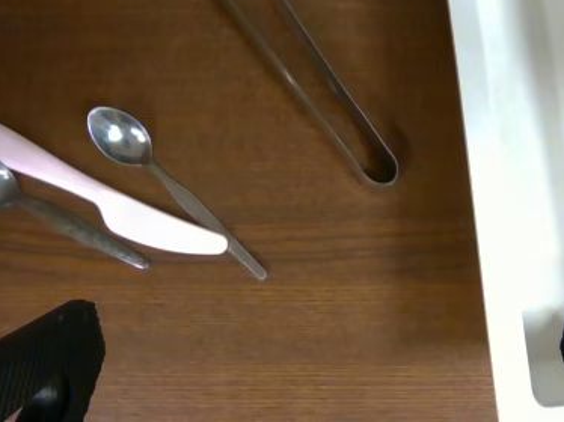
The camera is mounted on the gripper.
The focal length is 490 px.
fingertip distance (the pale pink knife at x=88, y=187): 24.5 cm
